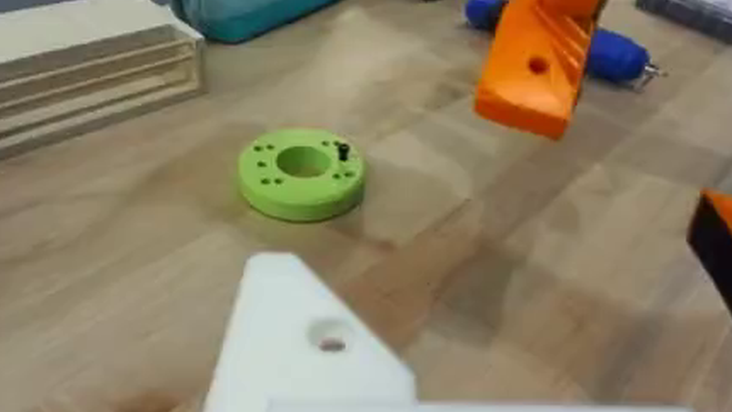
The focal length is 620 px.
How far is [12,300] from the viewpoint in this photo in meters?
0.35

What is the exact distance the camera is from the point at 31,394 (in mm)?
311

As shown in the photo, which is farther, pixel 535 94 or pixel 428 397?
pixel 428 397

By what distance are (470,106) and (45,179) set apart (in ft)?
1.13

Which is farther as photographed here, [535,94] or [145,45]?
[145,45]

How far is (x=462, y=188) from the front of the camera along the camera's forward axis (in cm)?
46.7

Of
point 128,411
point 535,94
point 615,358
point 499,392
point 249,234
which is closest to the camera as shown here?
point 535,94

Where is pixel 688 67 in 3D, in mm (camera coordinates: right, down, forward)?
(369, -158, 680)

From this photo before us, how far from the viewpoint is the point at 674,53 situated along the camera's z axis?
2.316 feet

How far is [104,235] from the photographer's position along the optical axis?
39.5cm

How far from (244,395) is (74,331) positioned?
277 mm

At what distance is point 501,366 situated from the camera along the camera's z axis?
345mm

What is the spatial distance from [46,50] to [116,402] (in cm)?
27.6

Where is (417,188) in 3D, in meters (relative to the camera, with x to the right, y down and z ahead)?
(0.039, -0.013, 0.462)

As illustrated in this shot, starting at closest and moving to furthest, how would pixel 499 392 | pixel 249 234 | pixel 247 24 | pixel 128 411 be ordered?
pixel 128 411 → pixel 499 392 → pixel 249 234 → pixel 247 24

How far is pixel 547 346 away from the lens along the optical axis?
0.36 m

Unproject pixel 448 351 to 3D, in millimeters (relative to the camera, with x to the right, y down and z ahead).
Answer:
(47, 82, 349)

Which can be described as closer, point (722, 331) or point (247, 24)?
point (722, 331)

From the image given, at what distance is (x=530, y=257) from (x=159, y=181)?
0.26 metres

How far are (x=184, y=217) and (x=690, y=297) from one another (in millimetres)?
338

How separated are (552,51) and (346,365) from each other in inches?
7.43

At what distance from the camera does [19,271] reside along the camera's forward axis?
36.8cm

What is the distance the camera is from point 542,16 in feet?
0.84
